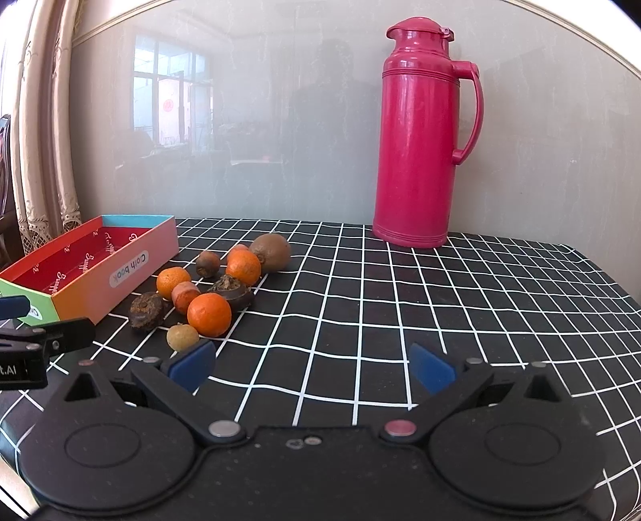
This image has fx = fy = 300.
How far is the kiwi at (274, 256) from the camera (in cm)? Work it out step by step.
Physical size ≈ 4.9 cm
Edge pixels: (262, 235), (282, 269)
Size in pixels = √((282 − 262)² + (269 − 235)²) = 39 px
Depth = focal length × physical size ÷ size in pixels = 300 × 4.9 ÷ 39 = 37.7 cm
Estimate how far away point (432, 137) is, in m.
0.38
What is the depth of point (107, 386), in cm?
6.3
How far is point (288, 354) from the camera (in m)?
0.24
